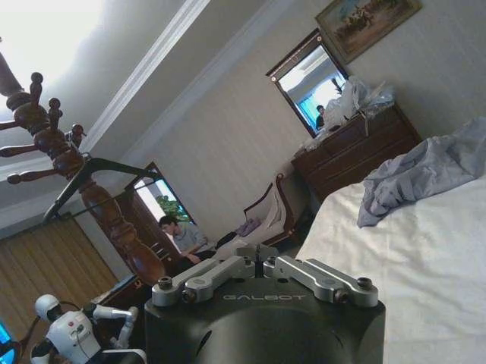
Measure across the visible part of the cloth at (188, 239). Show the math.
True size ≈ 36.4 cm
Opposite edges: (179, 248), (199, 231)
Size in the image = √((199 - 179)² + (248 - 231)²) = 26 px
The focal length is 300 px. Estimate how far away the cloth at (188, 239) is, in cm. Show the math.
Depth = focal length × true size / size in the image = 300 × 36.4 / 26 = 420.0 cm
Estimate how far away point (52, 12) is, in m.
1.949
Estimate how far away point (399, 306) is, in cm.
58.3
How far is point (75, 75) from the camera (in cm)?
263.6
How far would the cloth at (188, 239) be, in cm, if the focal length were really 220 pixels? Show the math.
Depth = focal length × true size / size in the image = 220 × 36.4 / 26 = 308.0 cm
